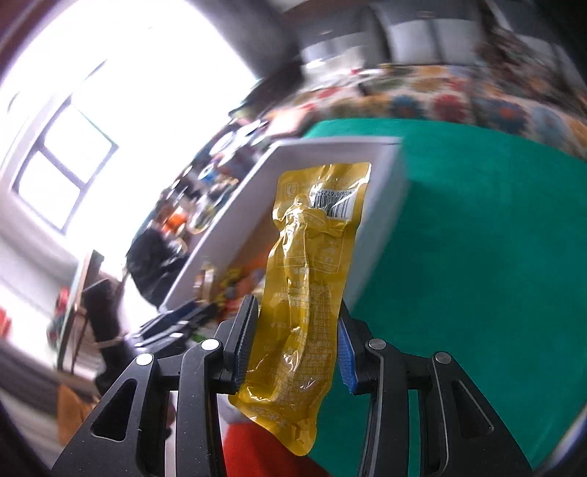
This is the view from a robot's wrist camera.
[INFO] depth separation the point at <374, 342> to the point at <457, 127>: 293 mm
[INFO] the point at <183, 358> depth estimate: 68 mm
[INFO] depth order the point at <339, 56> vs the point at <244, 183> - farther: the point at <339, 56>
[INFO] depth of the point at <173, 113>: 1554 mm
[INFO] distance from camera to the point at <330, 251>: 111 mm
